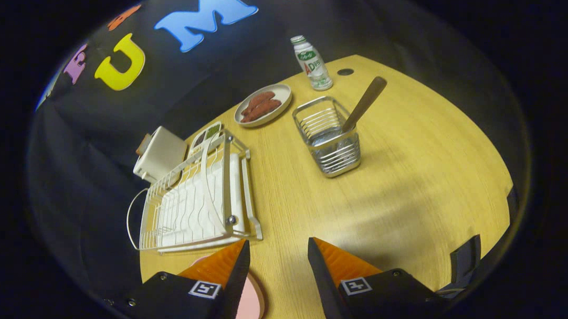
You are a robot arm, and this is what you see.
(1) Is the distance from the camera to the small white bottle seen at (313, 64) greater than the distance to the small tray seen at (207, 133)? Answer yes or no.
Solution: no
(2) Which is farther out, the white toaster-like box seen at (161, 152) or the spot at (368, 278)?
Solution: the white toaster-like box seen at (161, 152)
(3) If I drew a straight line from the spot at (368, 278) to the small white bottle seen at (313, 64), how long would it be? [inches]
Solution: 17.9 in
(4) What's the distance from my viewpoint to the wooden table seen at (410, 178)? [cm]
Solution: 20.3 cm
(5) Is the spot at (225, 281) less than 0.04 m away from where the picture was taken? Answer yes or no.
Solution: no
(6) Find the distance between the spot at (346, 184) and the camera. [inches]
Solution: 9.8 in
